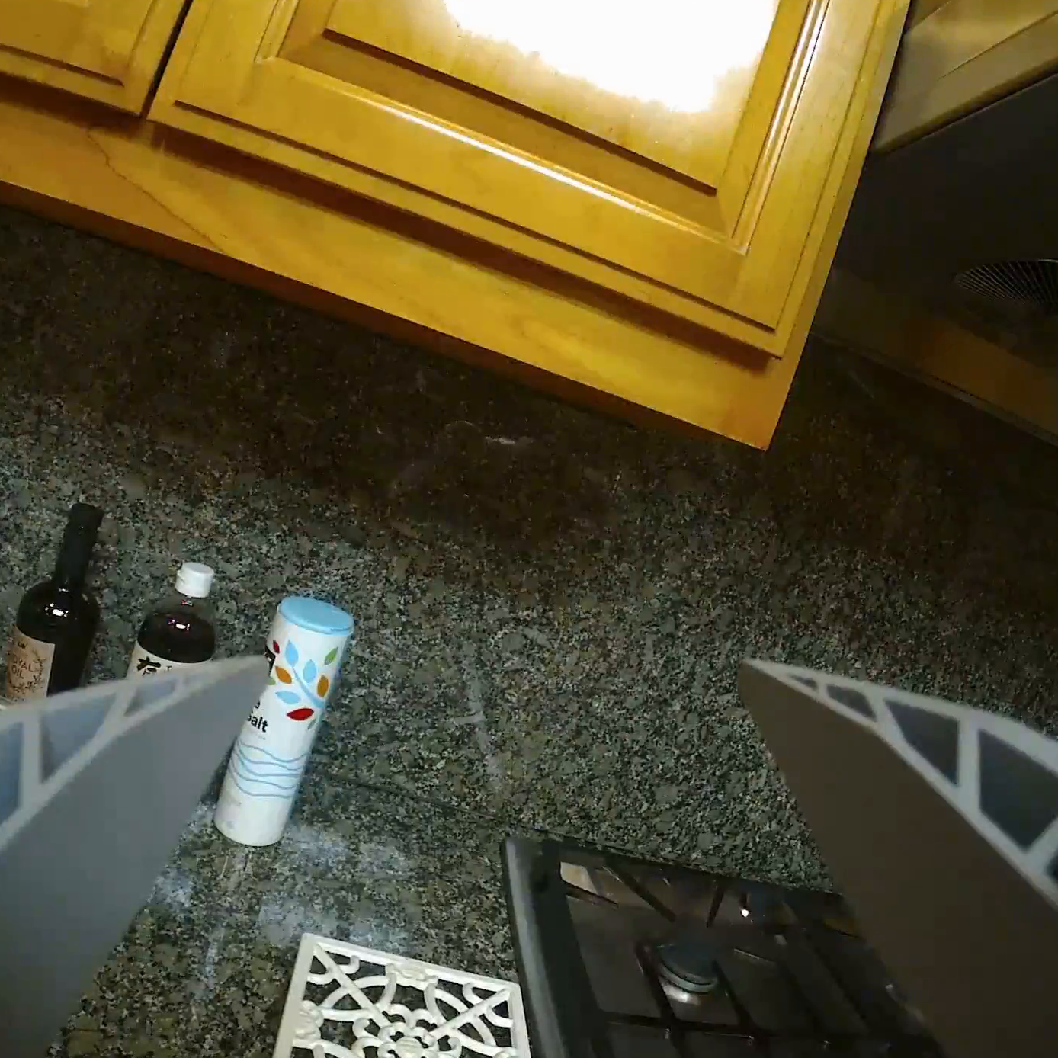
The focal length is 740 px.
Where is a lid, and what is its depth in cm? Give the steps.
Pixel: (313, 615)
Edges: (280, 604), (352, 628)
Size in pixels = √((352 − 280)² + (628 − 604)²) = 76 px
Physical size ≈ 6.5 cm
Distance from the camera = focal length × physical size / size in pixels = 740 × 6.5 / 76 = 63.3 cm
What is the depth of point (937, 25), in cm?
42.9
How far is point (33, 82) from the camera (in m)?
0.39
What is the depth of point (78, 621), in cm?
64.6
